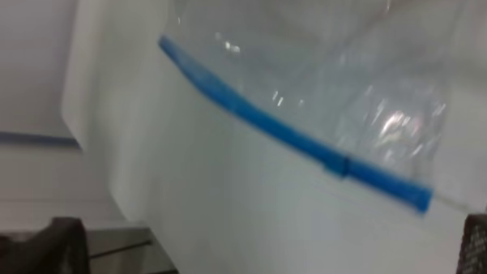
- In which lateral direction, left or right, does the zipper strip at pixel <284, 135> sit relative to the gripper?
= right
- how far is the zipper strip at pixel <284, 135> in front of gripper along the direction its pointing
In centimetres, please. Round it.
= 23
